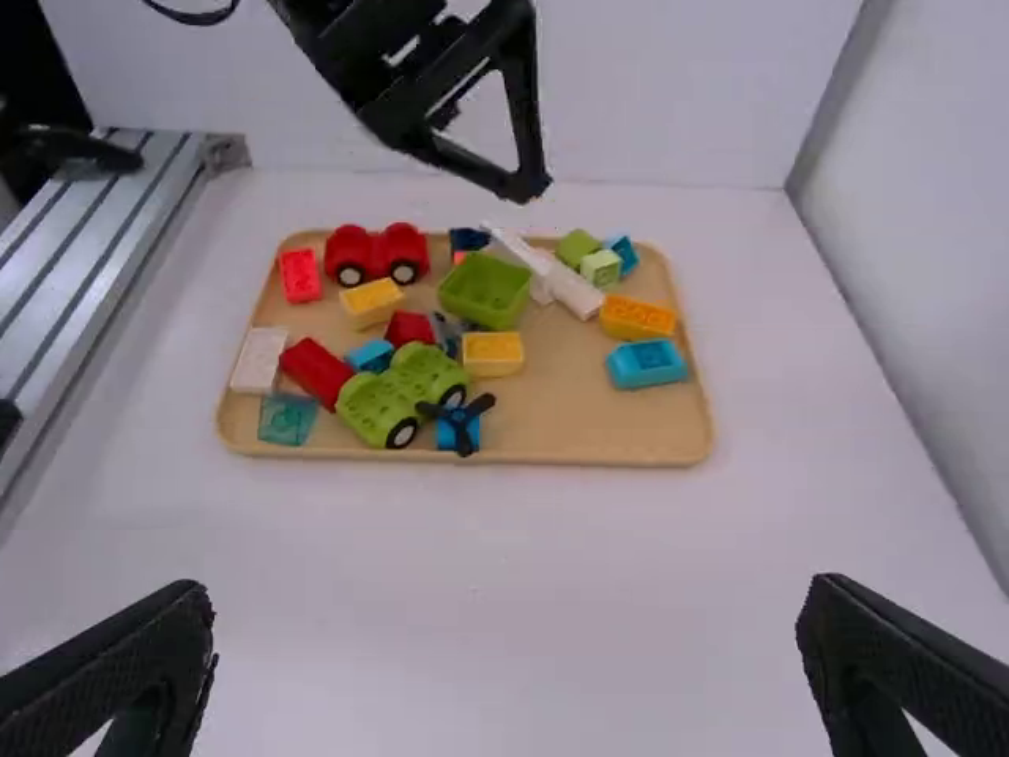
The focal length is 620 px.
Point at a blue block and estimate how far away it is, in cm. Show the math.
Pixel: (647, 363)
Edge pixels: (608, 368), (685, 359)
Apparent size = √((685 − 608)² + (368 − 359)²) = 78 px
Real size ≈ 6.4 cm
Depth = focal length × real size ÷ apparent size = 620 × 6.4 ÷ 78 = 50.9 cm
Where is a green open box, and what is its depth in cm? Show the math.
Pixel: (484, 290)
Edge pixels: (447, 278), (525, 304)
Apparent size = √((525 − 447)² + (304 − 278)²) = 82 px
Real size ≈ 7.0 cm
Depth = focal length × real size ÷ apparent size = 620 × 7.0 ÷ 82 = 52.9 cm
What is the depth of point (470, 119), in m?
0.67
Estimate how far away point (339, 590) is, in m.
0.39
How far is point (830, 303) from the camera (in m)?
0.61
